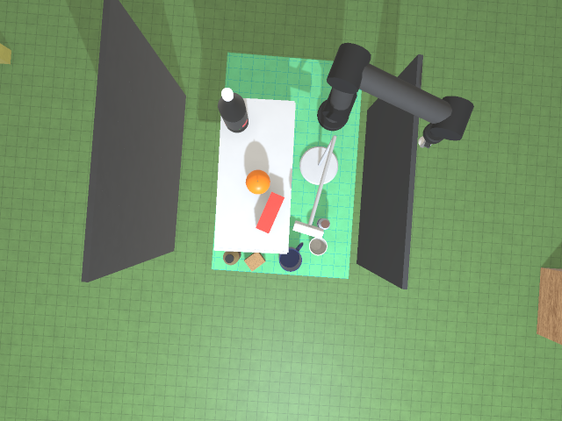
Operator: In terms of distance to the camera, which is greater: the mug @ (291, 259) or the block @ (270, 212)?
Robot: mug
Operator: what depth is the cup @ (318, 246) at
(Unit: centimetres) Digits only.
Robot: 160
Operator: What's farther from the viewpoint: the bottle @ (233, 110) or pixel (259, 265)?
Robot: pixel (259, 265)
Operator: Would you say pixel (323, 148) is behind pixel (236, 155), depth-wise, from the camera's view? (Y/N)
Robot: Y.
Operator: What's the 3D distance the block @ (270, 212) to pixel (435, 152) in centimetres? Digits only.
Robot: 142
